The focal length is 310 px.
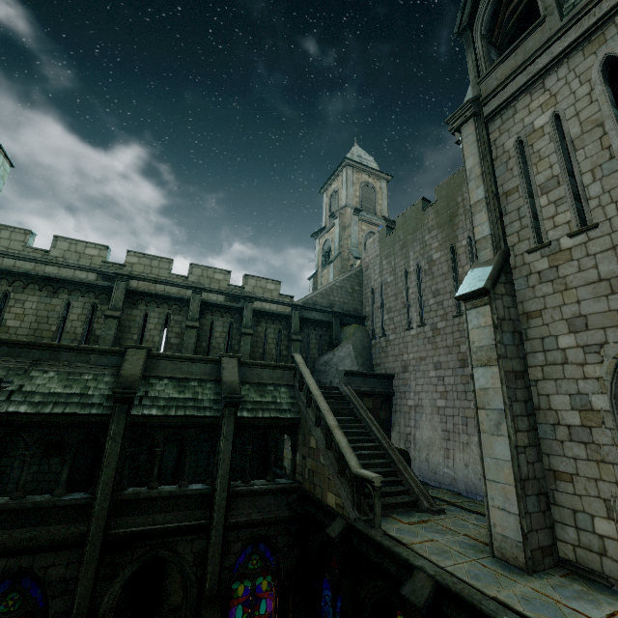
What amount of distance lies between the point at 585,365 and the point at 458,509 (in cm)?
643

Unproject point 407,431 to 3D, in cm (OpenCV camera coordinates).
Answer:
(476, 588, 1487)

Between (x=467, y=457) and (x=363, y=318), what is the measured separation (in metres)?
10.5

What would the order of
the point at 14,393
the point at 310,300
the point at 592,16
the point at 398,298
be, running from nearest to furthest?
the point at 592,16
the point at 14,393
the point at 398,298
the point at 310,300

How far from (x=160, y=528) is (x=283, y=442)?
608cm

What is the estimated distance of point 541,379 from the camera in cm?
745

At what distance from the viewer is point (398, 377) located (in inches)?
651

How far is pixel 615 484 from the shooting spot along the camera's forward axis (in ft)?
19.7

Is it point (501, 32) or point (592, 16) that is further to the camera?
point (501, 32)

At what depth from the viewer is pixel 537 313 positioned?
306 inches

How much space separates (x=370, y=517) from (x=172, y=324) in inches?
486

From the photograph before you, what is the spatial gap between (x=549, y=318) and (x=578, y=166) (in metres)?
3.71

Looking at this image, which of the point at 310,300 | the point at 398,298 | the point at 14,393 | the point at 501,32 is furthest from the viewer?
the point at 310,300

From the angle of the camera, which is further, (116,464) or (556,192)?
(116,464)

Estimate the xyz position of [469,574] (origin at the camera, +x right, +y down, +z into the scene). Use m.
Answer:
(3.17, 5.23, 6.10)

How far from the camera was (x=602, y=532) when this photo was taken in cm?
606

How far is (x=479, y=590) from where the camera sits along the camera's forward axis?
18.2 ft

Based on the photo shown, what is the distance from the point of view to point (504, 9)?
11.7 metres

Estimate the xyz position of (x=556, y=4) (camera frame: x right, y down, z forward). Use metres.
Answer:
(6.71, -8.26, 8.38)

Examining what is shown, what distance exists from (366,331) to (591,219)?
42.5 feet

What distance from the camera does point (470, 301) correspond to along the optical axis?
837cm

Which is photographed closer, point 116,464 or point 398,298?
point 116,464

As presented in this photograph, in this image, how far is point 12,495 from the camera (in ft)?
28.9
